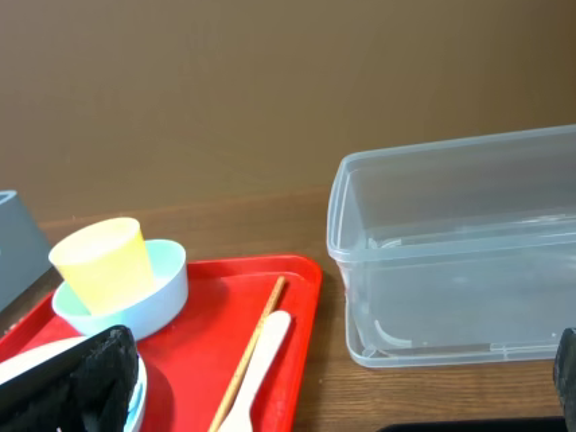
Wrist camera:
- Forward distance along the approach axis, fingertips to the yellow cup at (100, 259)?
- Approx. 231 millimetres.
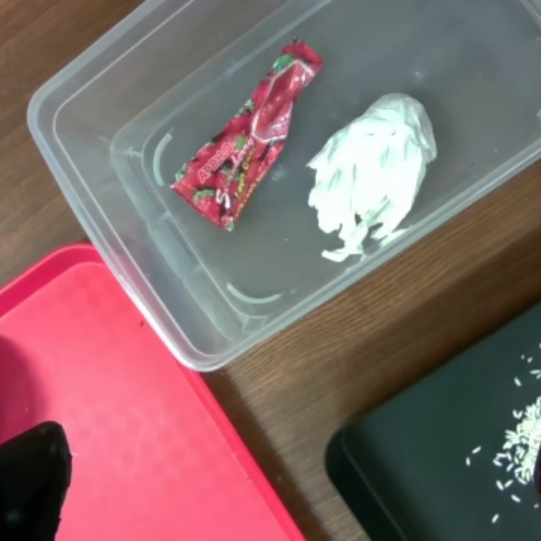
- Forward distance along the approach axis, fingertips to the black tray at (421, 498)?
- Approx. 172 millimetres.
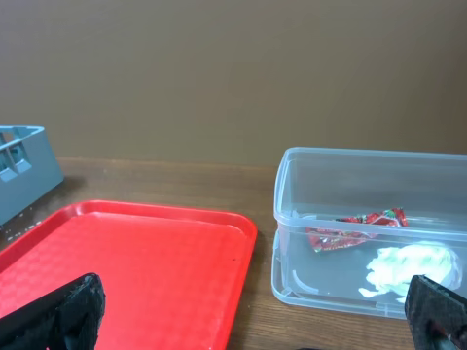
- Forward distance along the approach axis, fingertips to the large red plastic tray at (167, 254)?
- Approx. 245 millimetres.
